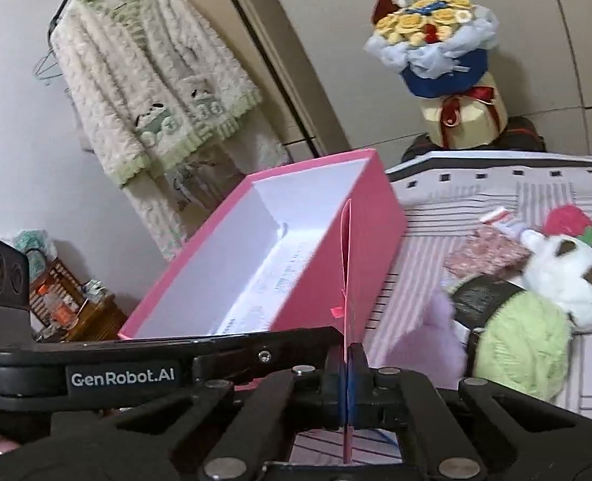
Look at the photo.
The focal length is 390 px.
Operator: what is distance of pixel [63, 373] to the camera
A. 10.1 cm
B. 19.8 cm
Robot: A.
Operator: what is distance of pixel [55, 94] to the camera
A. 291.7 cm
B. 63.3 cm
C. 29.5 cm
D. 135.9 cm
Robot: D.
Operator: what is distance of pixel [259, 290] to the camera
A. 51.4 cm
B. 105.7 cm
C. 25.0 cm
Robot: A.
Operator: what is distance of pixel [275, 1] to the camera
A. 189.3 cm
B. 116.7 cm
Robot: B.
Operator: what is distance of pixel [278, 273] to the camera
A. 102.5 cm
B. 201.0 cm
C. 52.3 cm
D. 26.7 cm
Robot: C.
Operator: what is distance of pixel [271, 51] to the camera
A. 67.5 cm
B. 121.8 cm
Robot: B.
